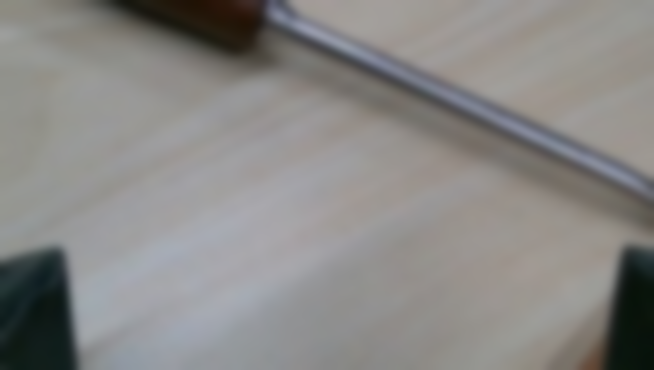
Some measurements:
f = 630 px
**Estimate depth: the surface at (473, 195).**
around 15.7 cm

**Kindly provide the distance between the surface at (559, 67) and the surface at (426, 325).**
around 9.4 cm

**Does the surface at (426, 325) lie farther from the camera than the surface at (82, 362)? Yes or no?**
yes

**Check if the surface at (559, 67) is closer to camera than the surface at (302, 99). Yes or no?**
no

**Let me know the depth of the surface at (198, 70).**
around 15.3 cm

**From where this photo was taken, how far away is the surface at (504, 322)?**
around 14.2 cm

